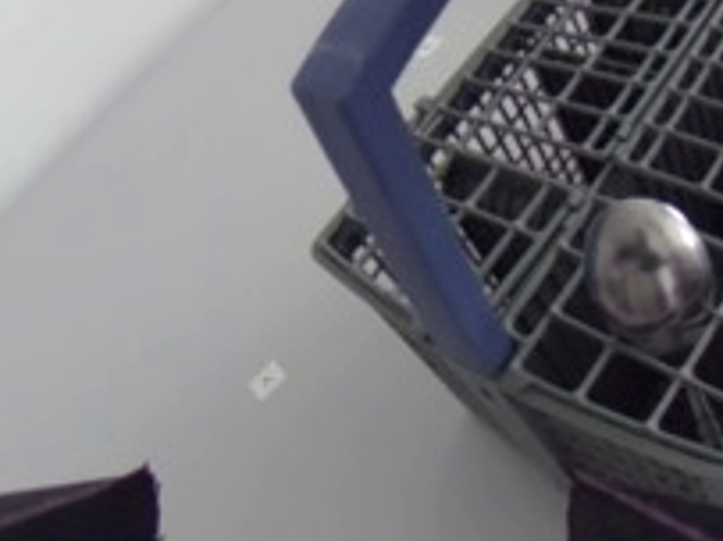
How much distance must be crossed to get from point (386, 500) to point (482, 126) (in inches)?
6.48

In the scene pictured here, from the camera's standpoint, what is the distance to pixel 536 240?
0.692 feet

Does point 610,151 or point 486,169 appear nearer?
point 610,151

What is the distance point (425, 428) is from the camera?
33.8cm

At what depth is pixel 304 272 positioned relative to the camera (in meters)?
0.43

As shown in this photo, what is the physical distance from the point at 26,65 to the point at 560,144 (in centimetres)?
54.1

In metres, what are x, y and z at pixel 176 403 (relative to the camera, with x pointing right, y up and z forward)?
(-0.100, -0.071, 0.422)

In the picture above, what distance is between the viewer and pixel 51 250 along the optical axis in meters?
0.58

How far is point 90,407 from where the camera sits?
17.98 inches

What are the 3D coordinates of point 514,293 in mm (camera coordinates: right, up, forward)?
(39, -6, 205)

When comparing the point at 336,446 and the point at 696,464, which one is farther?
the point at 336,446

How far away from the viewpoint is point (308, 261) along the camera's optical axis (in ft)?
1.42

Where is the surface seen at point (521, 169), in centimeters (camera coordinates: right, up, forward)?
(4.6, 3.0, 22.9)

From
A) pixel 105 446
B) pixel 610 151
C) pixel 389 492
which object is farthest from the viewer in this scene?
pixel 105 446

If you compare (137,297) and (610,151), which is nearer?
(610,151)

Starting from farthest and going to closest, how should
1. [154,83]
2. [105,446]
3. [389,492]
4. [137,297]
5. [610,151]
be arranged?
[154,83]
[137,297]
[105,446]
[389,492]
[610,151]

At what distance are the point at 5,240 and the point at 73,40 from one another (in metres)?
0.18

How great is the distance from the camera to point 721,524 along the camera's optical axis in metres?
0.07

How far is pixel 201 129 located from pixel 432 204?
1.434 ft

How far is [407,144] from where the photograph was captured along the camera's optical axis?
0.15 metres

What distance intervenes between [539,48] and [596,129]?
46 millimetres

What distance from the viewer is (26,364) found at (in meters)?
0.52

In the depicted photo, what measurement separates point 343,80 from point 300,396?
0.26m
